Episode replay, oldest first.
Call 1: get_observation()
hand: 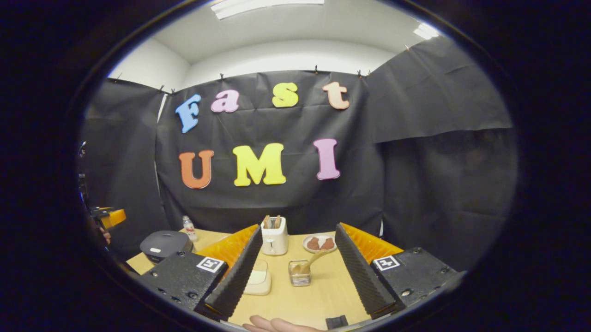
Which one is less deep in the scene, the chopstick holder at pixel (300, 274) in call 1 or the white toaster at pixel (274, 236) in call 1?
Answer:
the chopstick holder
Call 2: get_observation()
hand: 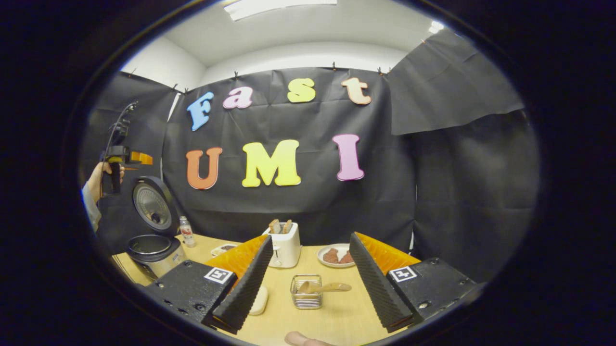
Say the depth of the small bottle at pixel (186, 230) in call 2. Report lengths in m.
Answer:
about 0.554 m
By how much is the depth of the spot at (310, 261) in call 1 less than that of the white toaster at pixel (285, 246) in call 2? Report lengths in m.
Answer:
0.088 m
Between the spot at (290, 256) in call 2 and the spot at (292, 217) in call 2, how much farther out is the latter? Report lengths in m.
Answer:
about 0.342 m
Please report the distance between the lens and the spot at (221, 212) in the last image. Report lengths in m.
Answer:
about 0.828 m
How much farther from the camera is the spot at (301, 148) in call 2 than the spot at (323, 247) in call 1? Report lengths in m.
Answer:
0.244 m
